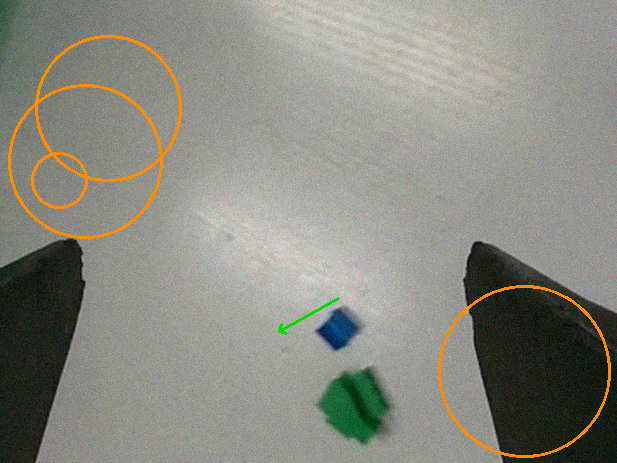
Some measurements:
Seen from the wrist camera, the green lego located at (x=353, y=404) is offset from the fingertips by 3.5 centimeters to the right.
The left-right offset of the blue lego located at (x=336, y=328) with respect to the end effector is 2.7 centimeters to the right.
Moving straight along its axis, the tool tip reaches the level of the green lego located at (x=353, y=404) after 4.8 centimeters.
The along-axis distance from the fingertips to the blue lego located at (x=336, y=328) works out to 8.4 centimeters.
